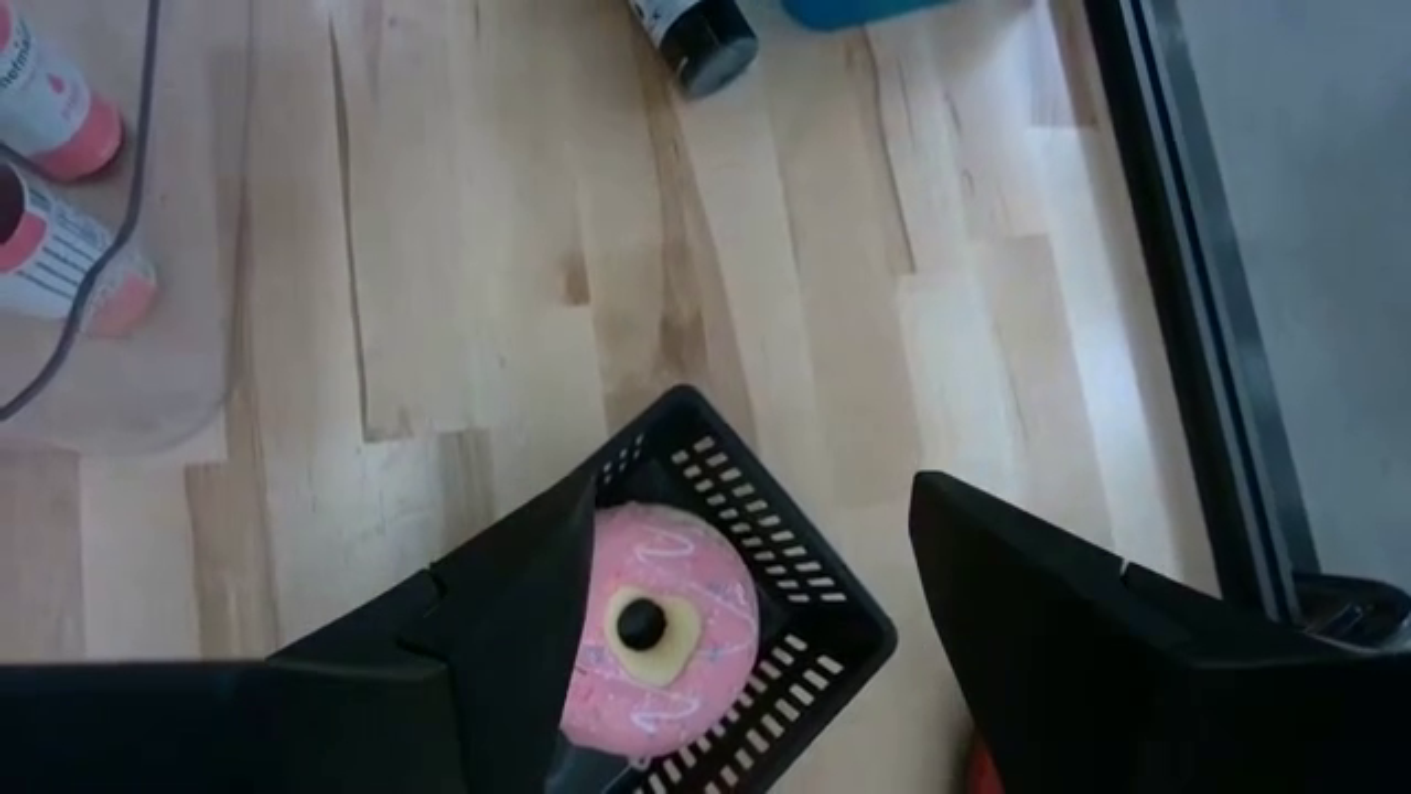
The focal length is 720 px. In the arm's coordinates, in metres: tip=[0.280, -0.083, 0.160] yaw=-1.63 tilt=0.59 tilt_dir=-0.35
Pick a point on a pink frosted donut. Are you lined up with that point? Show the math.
Pink frosted donut: at (664, 559)
Where the gripper would land: (654, 527)
Gap right in the image ~ 0.004 m
Gap up in the image ~ -0.010 m
Image right, in the arm's axes = (cos(yaw), sin(yaw)) = (cos(-1.63), sin(-1.63)) = (-0.059, -0.998)
Image up, in the arm's axes = (-sin(yaw), cos(yaw)) = (0.998, -0.059)
Move = gap right * image right + gap up * image up = 0.004 * (-0.059, -0.998) + (-0.010) * (0.998, -0.059) = (-0.010, -0.003) m
New position = tip + move = (0.280, -0.083) + (-0.010, -0.003) = (0.270, -0.086) m
Length of the move = sqrt((-0.010)**2 + (-0.003)**2) = 0.010 m
Lined up (within 0.02 m)? 0.010 < 0.02, so yes
